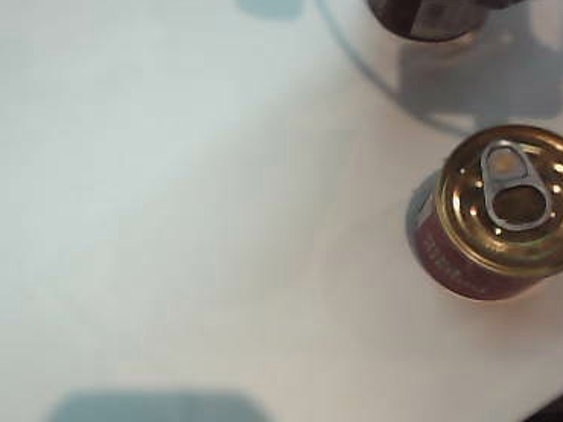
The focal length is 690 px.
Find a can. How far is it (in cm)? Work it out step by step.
Location: (504, 218)
Opposite edges: (451, 157), (562, 269)
Apparent size = √((562 - 451)² + (269 - 157)²) = 158 px
Real size ≈ 5.1 cm
Distance = focal length · real size / apparent size = 690 · 5.1 / 158 = 22.3 cm
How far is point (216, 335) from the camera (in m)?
0.27
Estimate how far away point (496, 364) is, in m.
0.25
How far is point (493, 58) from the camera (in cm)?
28.1
